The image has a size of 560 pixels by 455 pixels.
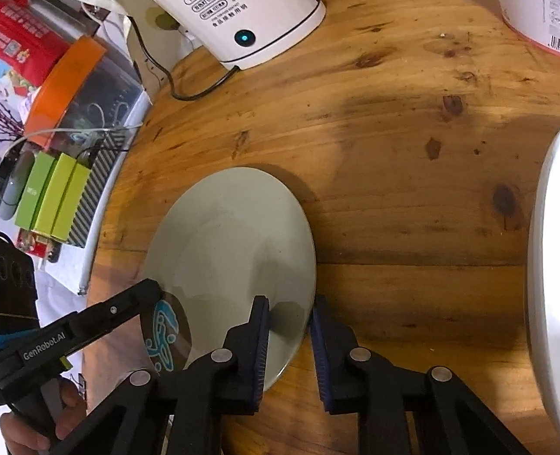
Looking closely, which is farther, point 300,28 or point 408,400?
point 300,28

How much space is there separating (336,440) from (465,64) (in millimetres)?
235

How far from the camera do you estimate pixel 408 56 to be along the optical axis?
0.484ft

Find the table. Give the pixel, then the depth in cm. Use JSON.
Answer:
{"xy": [394, 157], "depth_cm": 13.2}

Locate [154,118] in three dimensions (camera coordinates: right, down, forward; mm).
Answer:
(-195, -169, 357)

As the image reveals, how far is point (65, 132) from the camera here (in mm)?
378

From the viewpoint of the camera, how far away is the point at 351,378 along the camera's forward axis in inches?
2.71

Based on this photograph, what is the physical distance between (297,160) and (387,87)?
8.0cm

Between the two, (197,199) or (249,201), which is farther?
(197,199)

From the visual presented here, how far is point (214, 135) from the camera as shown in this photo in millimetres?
233

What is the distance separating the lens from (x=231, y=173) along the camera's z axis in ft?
0.565

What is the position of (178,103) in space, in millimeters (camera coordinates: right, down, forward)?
(-139, -171, 321)

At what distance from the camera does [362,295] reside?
119mm

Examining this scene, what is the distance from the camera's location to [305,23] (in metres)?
0.210

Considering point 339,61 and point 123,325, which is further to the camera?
point 123,325

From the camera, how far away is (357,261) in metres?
0.125

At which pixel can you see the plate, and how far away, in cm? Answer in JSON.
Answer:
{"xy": [233, 253], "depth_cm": 16.1}

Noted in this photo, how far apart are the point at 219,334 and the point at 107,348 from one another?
196mm

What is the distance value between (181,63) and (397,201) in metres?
0.478
